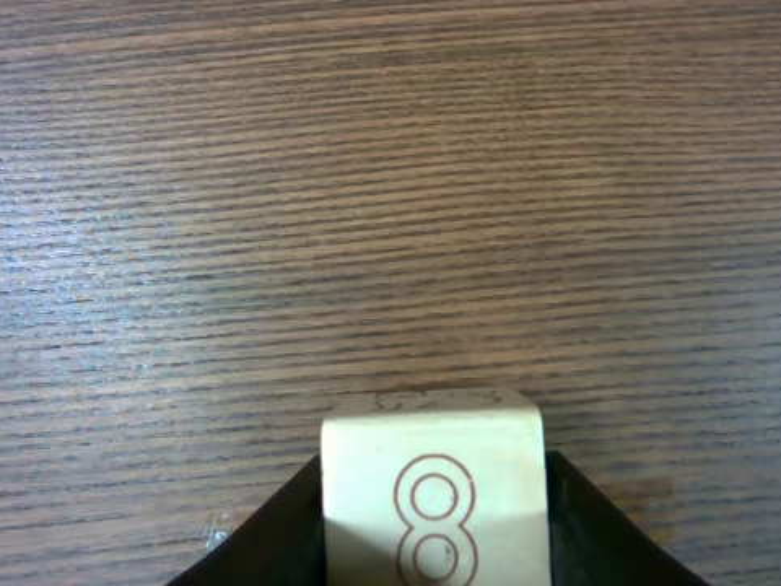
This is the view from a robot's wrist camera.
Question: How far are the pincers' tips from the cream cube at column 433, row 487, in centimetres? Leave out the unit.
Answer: 2.4

